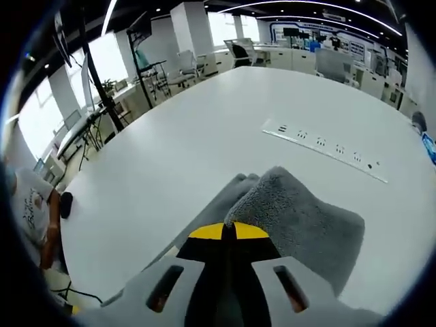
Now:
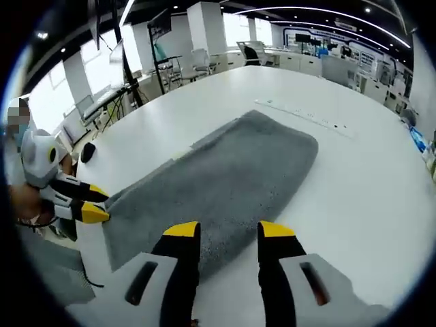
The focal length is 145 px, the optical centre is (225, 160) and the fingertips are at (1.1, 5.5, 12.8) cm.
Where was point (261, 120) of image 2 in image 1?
[295, 194]
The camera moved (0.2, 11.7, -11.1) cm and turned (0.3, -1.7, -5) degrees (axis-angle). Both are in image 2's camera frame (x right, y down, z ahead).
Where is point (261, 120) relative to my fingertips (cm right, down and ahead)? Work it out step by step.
In image 1: (295, 194)
Lens distortion: small
Corrected for the turn = (295, 194) rotated by (-0.3, 1.7, 5) degrees = (297, 202)
Disparity in y = 202 - 120 = 82 px
Pixels from centre = 202 - 160 = 42 px
Depth = (focal length · move down - pixels from centre · move ahead) / disparity = (145 · 11.7 - 42 · (-11.1)) / 82 = (1696.5 - (-466.2)) / 82 = 2162.7 / 82 = 26.4 cm
Right of the camera ≈ 6.9 cm
Down from the camera ≈ -7.6 cm
Offset = (right, down, depth) - fingertips = (6.9, -7.6, 26.4) - (1.1, 5.5, 12.8) = (5.8, -13.1, 13.6) cm
Would the fingertips close on that exact spot? no
